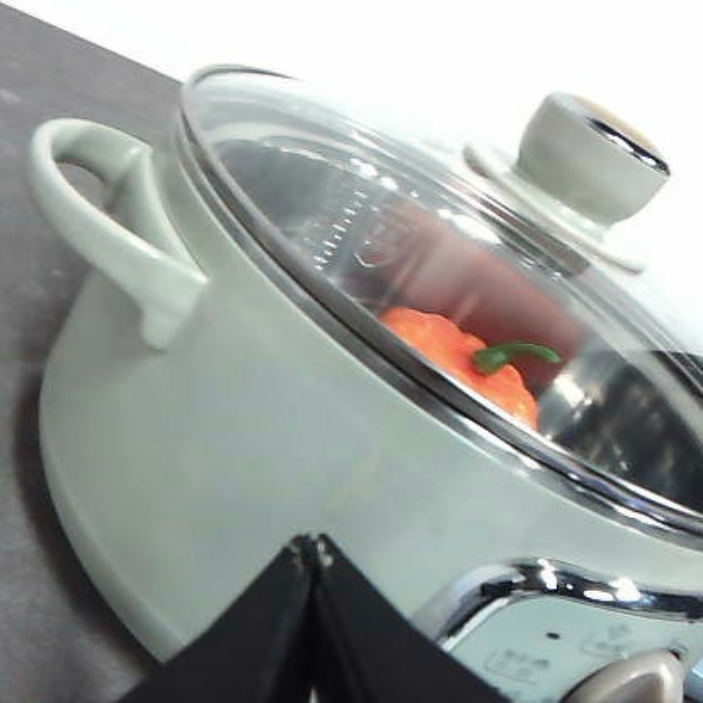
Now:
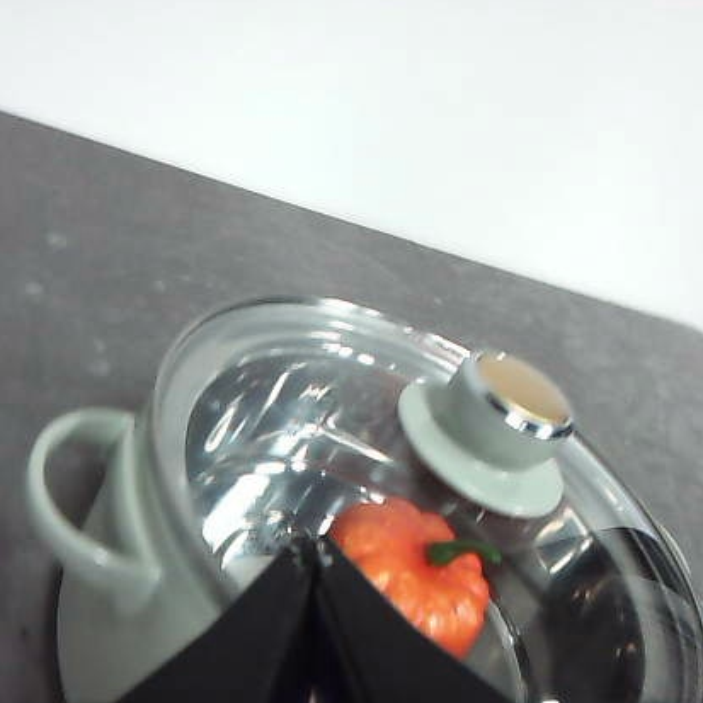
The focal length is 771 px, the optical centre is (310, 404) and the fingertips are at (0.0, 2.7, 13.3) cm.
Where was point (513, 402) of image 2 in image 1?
[617, 128]
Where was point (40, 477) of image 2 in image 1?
[47, 154]
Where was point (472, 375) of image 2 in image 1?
[566, 101]
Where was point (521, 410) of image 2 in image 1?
[626, 136]
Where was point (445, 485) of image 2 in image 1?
[523, 237]
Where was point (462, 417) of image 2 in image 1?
[552, 150]
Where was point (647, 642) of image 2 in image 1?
out of view
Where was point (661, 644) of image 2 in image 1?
out of view
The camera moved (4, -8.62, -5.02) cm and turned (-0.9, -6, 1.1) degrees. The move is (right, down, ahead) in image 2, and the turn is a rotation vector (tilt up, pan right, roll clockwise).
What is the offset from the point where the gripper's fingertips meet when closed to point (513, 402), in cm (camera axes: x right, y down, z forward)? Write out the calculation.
Same point in image 1: (617, 128)
Lens distortion: small
Corrected for the turn = (617, 128) rotated by (0.9, 6, -1.1) degrees = (711, 93)
Shift in y = 93 - 402 = -309 px
Pixels from centre = 93 - 404 = -311 px
Depth = (focal length * move down - pixels from centre * move ahead) / shift = (771 * (-8.62) - (-311) * (-5.02)) / (-309) = (-6646.02 - 1561.22) / (-309) = -8207.24 / (-309) = 26.6 cm
Right of the camera = (x - centre x) * depth / focal length = (513 - 310) * 26.6 / 771 = 7.0 cm
Down from the camera = (y - centre y) * depth / focal length = (402 - 404) * 26.6 / 771 = -0.1 cm
Offset = (right, down, depth) - fingertips = (7.0, -0.1, 26.6) - (0.0, 2.7, 13.3) = (7.0, -2.8, 13.3) cm
Between the fingers? no
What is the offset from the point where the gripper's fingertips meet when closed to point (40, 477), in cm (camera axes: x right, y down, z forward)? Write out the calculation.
Same point in image 1: (47, 154)
Lens distortion: small
Corrected for the turn = (47, 154) rotated by (0.9, 6, -1.1) degrees = (129, 152)
Shift in y = 152 - 477 = -325 px
Pixels from centre = 152 - 404 = -252 px
Depth = (focal length * move down - pixels from centre * move ahead) / shift = (771 * (-8.62) - (-252) * (-5.02)) / (-325) = (-6646.02 - 1265.04) / (-325) = -7911.06 / (-325) = 24.3 cm
Right of the camera = (x - centre x) * depth / focal length = (40 - 310) * 24.3 / 771 = -8.5 cm
Down from the camera = (y - centre y) * depth / focal length = (477 - 404) * 24.3 / 771 = 2.3 cm
Offset = (right, down, depth) - fingertips = (-8.5, 2.3, 24.3) - (0.0, 2.7, 13.3) = (-8.5, -0.4, 11.0) cm
Between the fingers? no
